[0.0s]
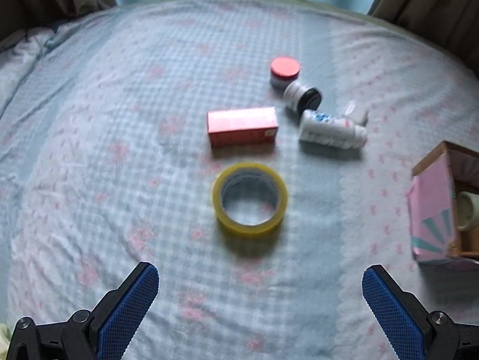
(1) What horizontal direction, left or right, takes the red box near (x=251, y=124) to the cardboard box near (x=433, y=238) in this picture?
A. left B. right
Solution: B
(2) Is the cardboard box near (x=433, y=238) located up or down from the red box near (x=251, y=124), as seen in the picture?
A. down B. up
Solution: A
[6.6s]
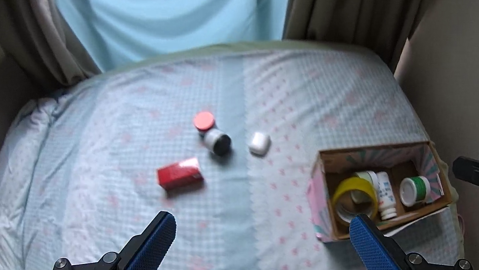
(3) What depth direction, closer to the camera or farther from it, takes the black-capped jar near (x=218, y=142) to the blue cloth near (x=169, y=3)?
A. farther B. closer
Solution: A
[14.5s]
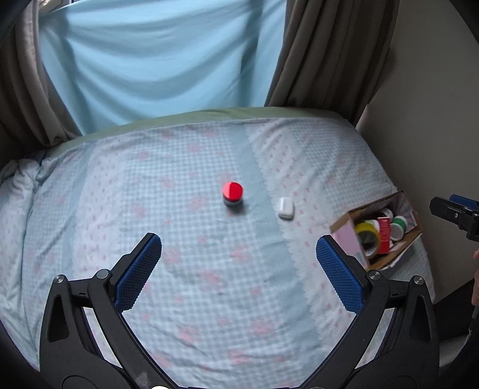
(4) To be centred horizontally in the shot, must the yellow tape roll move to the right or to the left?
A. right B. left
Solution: B
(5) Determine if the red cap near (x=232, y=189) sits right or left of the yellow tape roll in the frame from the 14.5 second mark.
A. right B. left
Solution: B
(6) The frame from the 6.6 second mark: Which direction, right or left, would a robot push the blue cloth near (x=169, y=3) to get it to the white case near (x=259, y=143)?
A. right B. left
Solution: A
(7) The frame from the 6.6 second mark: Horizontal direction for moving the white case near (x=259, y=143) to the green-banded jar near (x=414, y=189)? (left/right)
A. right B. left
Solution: A
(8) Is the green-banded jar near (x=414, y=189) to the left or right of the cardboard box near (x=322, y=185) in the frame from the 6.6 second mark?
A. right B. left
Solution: A
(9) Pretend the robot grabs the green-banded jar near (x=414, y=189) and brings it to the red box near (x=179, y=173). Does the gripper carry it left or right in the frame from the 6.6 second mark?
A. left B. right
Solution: A
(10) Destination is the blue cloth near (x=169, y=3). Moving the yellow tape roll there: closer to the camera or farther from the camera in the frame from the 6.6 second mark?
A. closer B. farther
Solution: B
